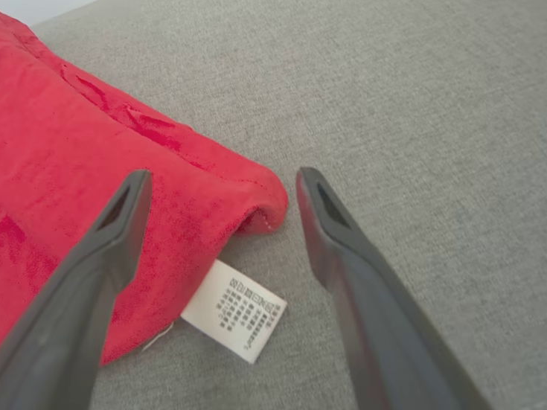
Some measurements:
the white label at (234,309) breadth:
1.3 in
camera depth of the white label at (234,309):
5.4 in
